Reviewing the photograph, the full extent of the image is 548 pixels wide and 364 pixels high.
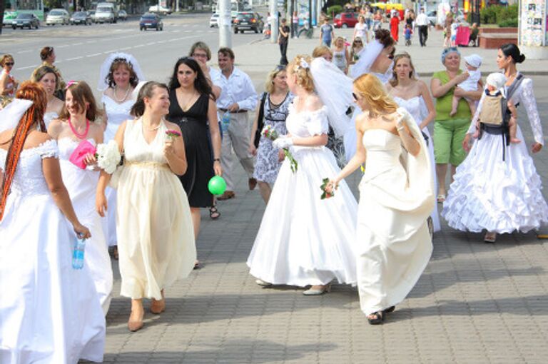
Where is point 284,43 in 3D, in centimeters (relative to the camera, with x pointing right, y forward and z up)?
(41, 4066, 551)

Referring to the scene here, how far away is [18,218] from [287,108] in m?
4.44

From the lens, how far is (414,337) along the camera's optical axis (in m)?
6.83

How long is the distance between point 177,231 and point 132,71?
2.73m

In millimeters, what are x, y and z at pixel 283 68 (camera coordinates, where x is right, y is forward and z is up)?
(94, 9930, 1109)

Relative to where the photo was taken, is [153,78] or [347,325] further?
[153,78]

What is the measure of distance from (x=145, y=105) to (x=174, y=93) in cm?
168

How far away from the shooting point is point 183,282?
848 centimetres

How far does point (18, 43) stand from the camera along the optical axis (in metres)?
52.6

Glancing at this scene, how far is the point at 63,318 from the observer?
5.68 meters

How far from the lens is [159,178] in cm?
713

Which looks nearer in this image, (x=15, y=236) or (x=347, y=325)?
(x=15, y=236)

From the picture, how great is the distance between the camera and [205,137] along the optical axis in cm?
893

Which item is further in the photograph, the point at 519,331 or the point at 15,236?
the point at 519,331

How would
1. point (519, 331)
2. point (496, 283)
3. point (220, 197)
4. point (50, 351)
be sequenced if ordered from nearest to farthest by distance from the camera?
point (50, 351)
point (519, 331)
point (496, 283)
point (220, 197)

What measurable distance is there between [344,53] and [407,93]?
11.7 meters

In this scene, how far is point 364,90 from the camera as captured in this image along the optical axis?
7082 millimetres

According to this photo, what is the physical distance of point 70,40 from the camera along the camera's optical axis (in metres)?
57.8

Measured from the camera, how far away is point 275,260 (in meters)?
8.01

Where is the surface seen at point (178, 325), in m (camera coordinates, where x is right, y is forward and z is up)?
(-0.67, 7.21, -1.02)

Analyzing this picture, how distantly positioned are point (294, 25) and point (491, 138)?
54.6 meters

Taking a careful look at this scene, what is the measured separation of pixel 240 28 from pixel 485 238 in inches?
2525

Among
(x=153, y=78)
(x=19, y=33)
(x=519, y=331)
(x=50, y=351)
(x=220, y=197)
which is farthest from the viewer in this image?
(x=19, y=33)
